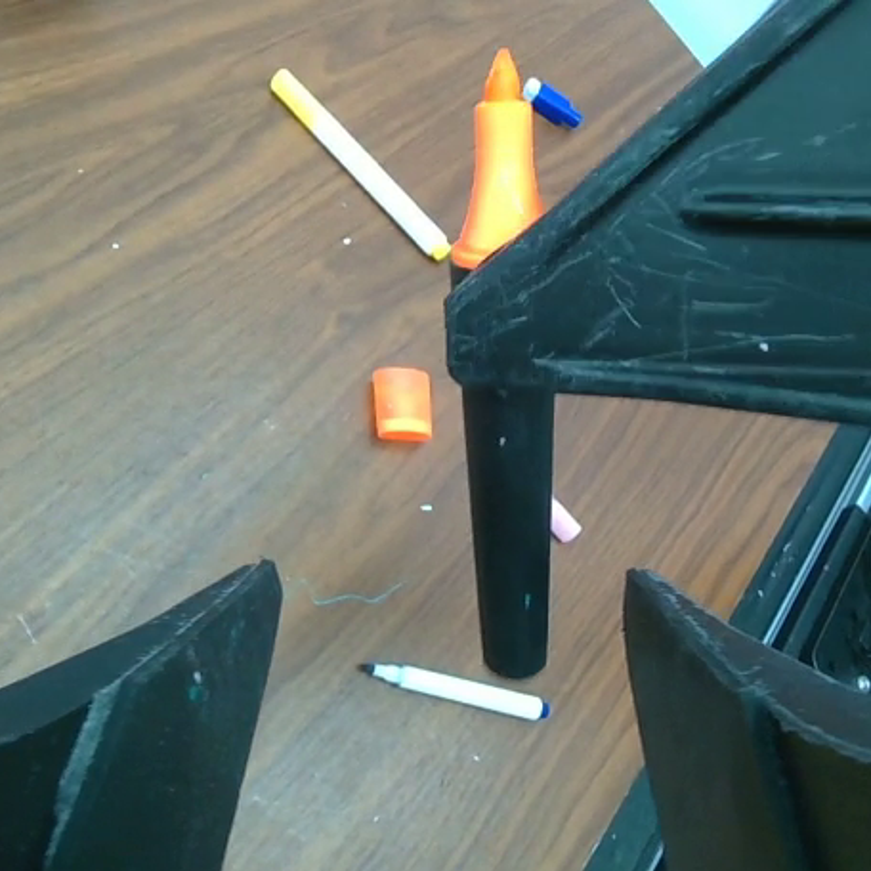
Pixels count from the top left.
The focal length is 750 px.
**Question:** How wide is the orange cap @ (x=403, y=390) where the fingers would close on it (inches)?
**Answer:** Close to 1.0 in.

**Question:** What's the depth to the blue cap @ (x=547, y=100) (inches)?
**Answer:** I'd estimate 18.0 in.

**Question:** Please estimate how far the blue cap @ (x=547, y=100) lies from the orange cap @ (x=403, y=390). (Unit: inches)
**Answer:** Approximately 9.3 in.

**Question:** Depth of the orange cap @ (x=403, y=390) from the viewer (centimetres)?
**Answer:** I'd say 34.0 cm.

